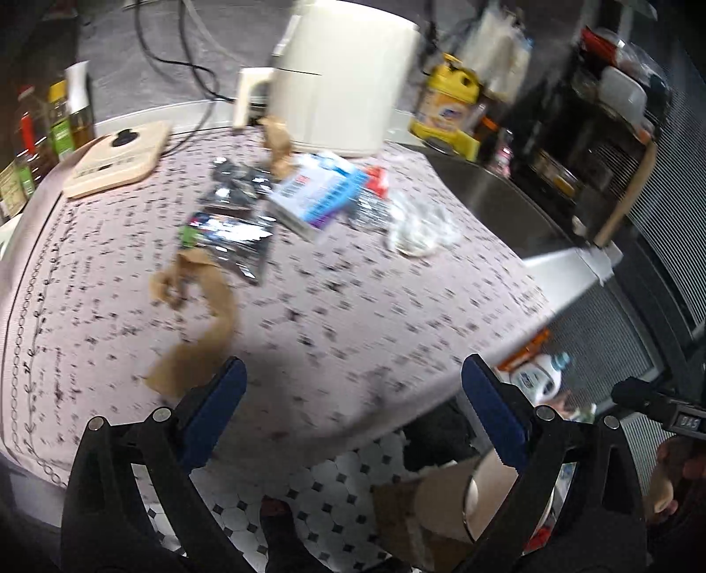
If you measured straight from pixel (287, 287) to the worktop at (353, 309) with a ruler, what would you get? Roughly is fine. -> Approximately 0.06 metres.
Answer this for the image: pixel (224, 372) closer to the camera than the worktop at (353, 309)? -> Yes.
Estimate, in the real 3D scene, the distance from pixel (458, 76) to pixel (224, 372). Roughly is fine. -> Approximately 0.75 metres.
